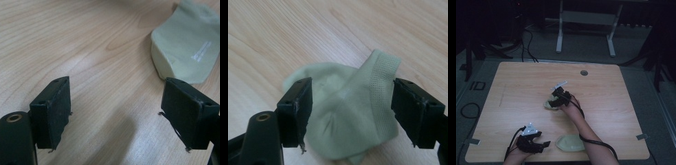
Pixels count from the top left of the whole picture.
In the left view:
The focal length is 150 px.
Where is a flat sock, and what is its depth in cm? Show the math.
Pixel: (191, 51)
Opposite edges: (161, 24), (214, 65)
Span in the image = √((214 - 161)² + (65 - 24)²) = 67 px
True span ≈ 7.8 cm
Distance = focal length × true span / span in the image = 150 × 7.8 / 67 = 17.5 cm
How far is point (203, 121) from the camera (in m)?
0.065
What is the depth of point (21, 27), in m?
0.132
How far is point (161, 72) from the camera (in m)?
0.140
